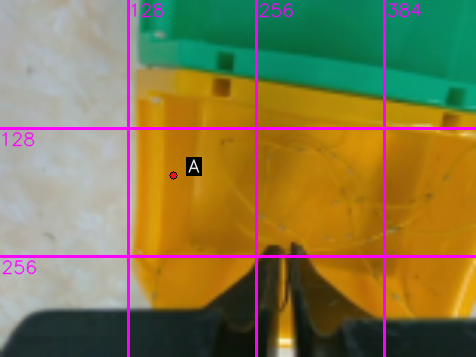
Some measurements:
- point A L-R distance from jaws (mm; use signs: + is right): -62
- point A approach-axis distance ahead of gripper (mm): 54
